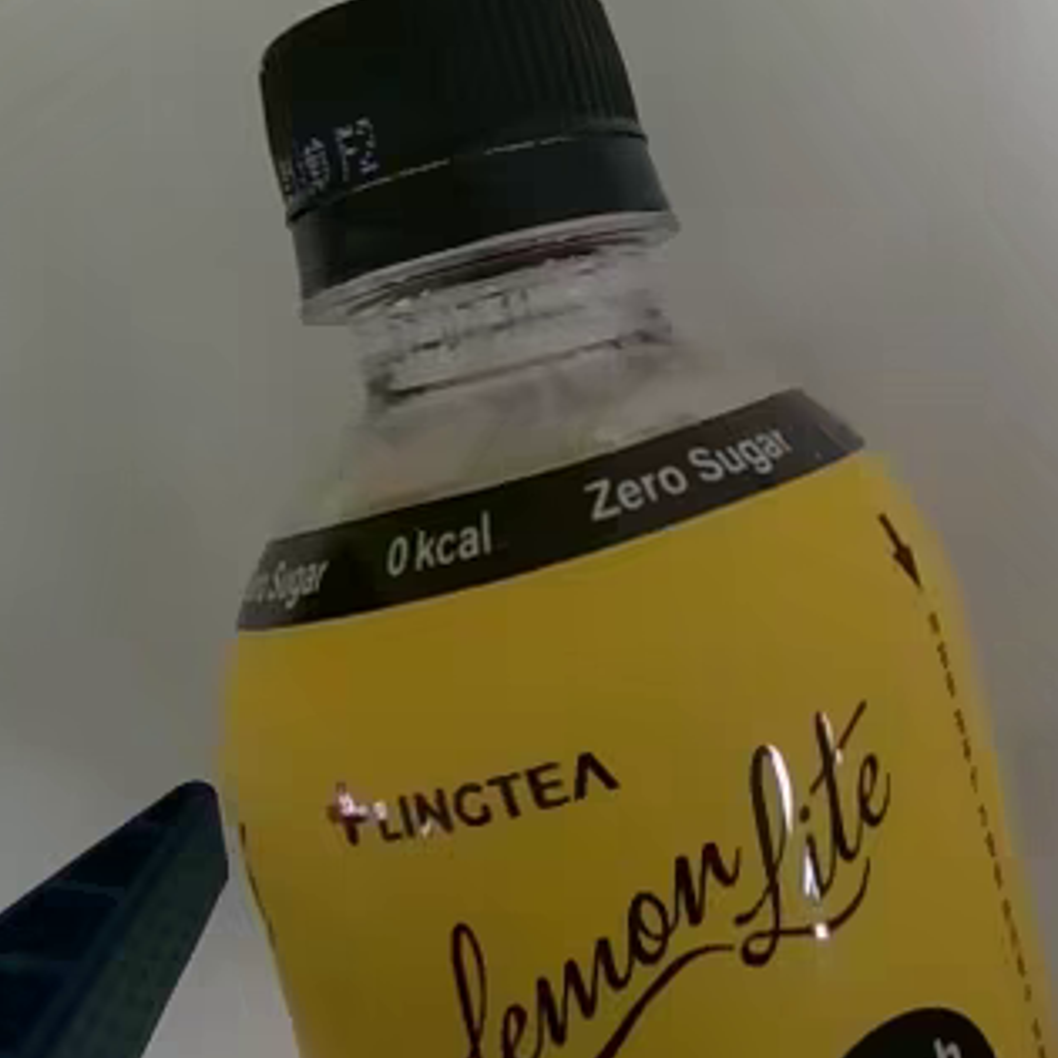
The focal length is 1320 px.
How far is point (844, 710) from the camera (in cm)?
9.1
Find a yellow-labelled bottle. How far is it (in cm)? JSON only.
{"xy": [629, 851], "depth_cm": 8.5}
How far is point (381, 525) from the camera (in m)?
0.094
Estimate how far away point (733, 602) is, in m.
0.089
